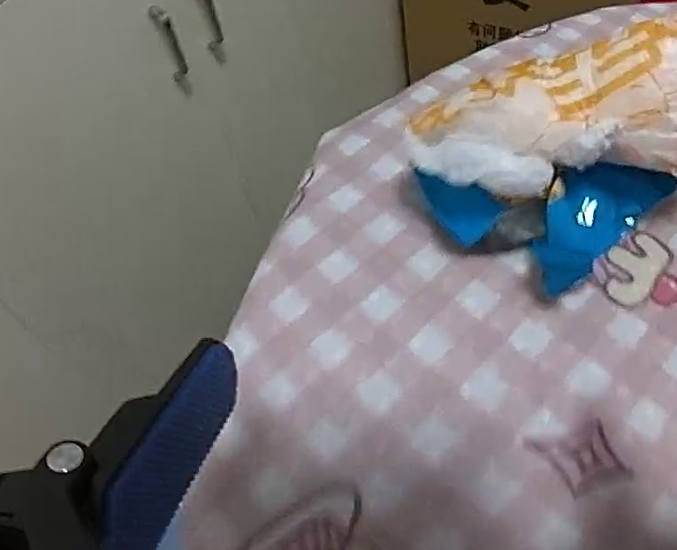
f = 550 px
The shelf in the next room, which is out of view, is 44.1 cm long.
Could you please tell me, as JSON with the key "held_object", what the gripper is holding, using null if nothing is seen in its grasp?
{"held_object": null}
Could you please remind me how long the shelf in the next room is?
44.1 cm
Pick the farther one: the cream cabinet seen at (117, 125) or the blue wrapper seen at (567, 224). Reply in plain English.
Between the blue wrapper seen at (567, 224) and the cream cabinet seen at (117, 125), the one that lies farther from the camera is the cream cabinet.
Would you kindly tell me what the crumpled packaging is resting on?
The crumpled packaging is resting on the checked tablecloth.
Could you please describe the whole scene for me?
A table covered with a checked cloth with cartoon-like designs stands near a pale cabinet with metal handles. Crumpled packaging in blue, white and orange lies towards the upper right, and part of a cardboard box with printed Chinese characters is visible behind the table. A black and blue gripper finger reaches in from the lower left.
